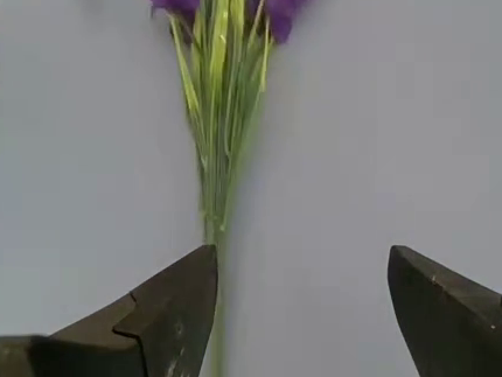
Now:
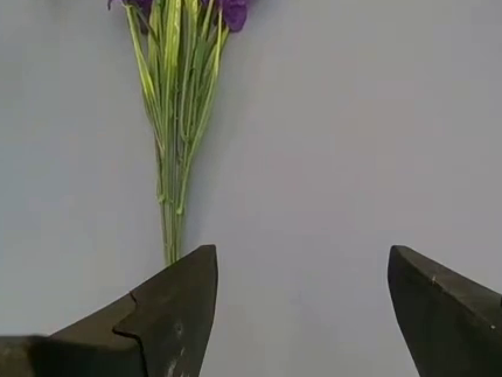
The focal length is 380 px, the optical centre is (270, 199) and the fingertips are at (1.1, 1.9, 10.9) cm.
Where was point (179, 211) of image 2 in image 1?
[222, 228]
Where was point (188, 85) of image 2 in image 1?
[233, 100]
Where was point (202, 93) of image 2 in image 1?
[247, 108]
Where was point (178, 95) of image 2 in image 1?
[222, 108]
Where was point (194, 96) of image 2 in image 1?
[239, 110]
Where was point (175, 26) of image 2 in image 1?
[221, 37]
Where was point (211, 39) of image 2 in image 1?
[257, 50]
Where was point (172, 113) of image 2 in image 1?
[216, 127]
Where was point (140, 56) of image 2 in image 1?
[185, 69]
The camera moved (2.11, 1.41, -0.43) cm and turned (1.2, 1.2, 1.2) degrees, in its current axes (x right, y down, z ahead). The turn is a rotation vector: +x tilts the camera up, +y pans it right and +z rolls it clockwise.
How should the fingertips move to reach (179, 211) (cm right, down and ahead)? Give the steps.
Match in image 1: (222, 228)
Lens distortion: small
Without the rotation = (222, 228) rotated by (-1.2, -1.2, -1.2) degrees = (215, 237)
Parallax in x = 215 − 179 = 36 px
Pixels from centre = 215 − 270 = -55 px
Depth = (focal length × move right − pixels from centre × move ahead) ÷ parallax = (380 × 2.11 − (-55) × (-0.43)) ÷ 36 = (801.8 − 23.65) ÷ 36 = 778.15 ÷ 36 = 21.6 cm
Right of the camera = (x − centre x) × depth ÷ focal length = (179 − 270) × 21.6 ÷ 380 = -5.2 cm
Down from the camera = (y − centre y) × depth ÷ focal length = (211 − 199) × 21.6 ÷ 380 = 0.7 cm
From the fingertips = (right, down, depth) − fingertips = (-5.2, 0.7, 21.6) − (1.1, 1.9, 10.9) = (-6.3, -1.2, 10.7) cm
Between the fingers? no
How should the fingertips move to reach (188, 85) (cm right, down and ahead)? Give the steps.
Match in image 1: (233, 100)
Lens distortion: small
Without the rotation = (233, 100) rotated by (-1.2, -1.2, -1.2) degrees = (223, 109)
Parallax in x = 223 − 188 = 35 px
Pixels from centre = 223 − 270 = -47 px
Depth = (focal length × move right − pixels from centre × move ahead) ÷ parallax = (380 × 2.11 − (-47) × (-0.43)) ÷ 35 = (801.8 − 20.21) ÷ 35 = 781.59 ÷ 35 = 22.3 cm
Right of the camera = (x − centre x) × depth ÷ focal length = (188 − 270) × 22.3 ÷ 380 = -4.8 cm
Down from the camera = (y − centre y) × depth ÷ focal length = (85 − 199) × 22.3 ÷ 380 = -6.7 cm
From the fingertips = (right, down, depth) − fingertips = (-4.8, -6.7, 22.3) − (1.1, 1.9, 10.9) = (-5.9, -8.6, 11.4) cm
Between the fingers? no
